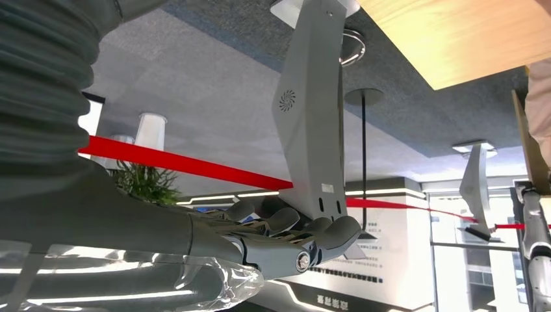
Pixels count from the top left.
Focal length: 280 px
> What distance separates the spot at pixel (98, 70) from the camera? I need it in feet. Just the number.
6.6
